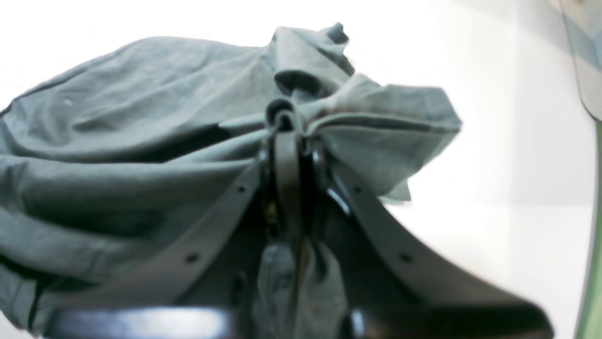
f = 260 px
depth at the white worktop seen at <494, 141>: 29.5 cm.
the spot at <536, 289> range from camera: 23.9 cm.
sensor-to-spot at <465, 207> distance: 26.3 cm.
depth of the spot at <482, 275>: 24.0 cm.
